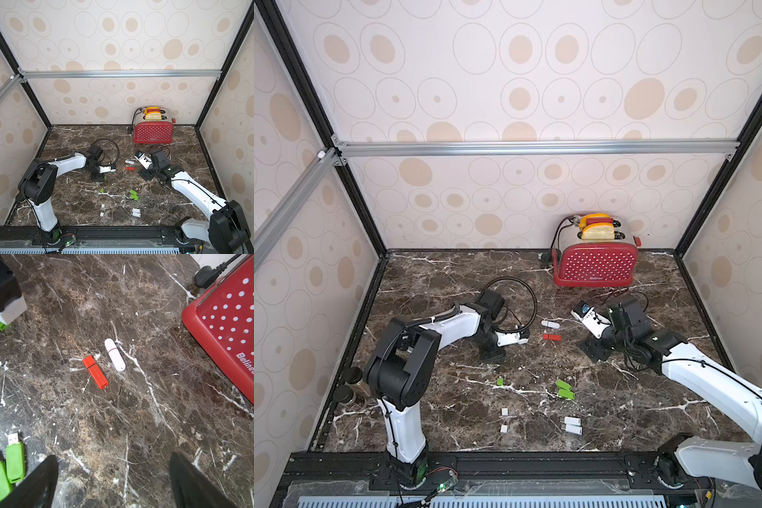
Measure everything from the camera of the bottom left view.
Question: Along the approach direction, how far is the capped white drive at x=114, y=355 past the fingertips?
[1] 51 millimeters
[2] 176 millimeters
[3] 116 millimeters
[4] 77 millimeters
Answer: [2] 176 millimeters

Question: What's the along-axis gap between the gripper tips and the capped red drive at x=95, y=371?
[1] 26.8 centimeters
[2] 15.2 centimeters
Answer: [2] 15.2 centimeters

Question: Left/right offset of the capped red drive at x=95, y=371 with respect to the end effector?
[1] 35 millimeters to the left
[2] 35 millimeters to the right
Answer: [1] 35 millimeters to the left

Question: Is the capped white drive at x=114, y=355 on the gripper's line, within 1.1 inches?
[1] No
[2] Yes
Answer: [2] Yes

